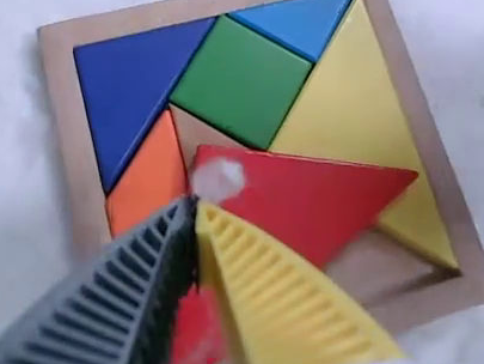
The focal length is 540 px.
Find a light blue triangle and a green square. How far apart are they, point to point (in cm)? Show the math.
Light blue triangle: pixel (298, 19), depth ≈ 18.9 cm
Green square: pixel (240, 78), depth ≈ 18.0 cm
Difference across the image ≈ 2.9 cm
Depth difference = 18.9 - 18.0 = 0.9 cm
Distance = √(difference across the image² + depth difference²) = √(2.9² + 0.9²) = 3.0 cm
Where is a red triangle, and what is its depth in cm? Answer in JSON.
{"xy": [310, 199], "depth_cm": 16.9}
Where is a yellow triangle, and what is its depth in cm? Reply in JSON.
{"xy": [357, 103], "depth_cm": 18.3}
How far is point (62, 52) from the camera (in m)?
0.180
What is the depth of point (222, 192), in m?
0.164
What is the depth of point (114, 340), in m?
0.084
